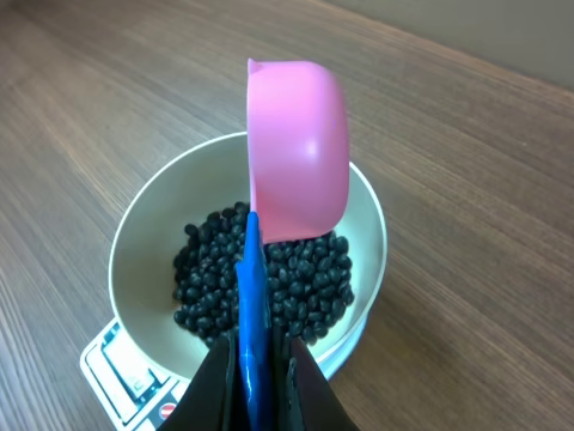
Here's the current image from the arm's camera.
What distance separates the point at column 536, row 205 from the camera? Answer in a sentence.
From where the picture was taken, the point at column 536, row 205 is about 317 millimeters away.
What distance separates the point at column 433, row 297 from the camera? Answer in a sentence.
From where the picture was taken, the point at column 433, row 297 is about 294 millimeters away.
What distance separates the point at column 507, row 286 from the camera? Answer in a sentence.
From where the picture was taken, the point at column 507, row 286 is about 290 millimeters away.
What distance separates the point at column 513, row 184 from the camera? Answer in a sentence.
From where the picture was taken, the point at column 513, row 184 is about 329 millimeters away.
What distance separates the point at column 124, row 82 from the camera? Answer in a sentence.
From where the picture was taken, the point at column 124, row 82 is about 492 millimeters away.
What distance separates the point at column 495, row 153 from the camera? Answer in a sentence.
From where the picture was taken, the point at column 495, row 153 is about 346 millimeters away.
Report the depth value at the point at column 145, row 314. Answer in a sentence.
The camera depth at the point at column 145, row 314 is 240 millimeters.
